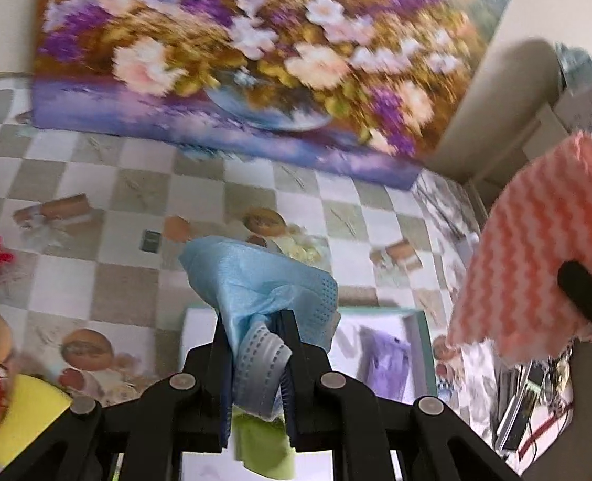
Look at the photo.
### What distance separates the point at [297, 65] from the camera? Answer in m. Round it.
0.34 m.

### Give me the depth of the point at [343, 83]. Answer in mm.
368 mm.

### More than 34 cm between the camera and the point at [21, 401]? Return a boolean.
False

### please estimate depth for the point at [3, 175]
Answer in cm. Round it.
25 cm.

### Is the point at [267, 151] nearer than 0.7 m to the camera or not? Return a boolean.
True

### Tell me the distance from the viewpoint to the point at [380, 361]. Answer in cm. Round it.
33 cm.

